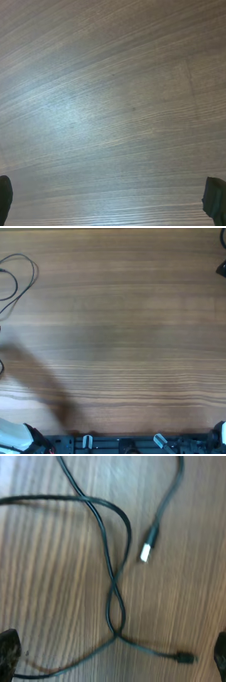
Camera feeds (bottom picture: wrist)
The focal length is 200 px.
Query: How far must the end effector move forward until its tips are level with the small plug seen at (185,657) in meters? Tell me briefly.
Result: Looks like 0.072 metres.
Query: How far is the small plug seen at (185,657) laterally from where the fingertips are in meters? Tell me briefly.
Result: 0.066 metres to the right.
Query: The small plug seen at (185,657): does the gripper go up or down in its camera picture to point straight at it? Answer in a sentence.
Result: Move down in the image.
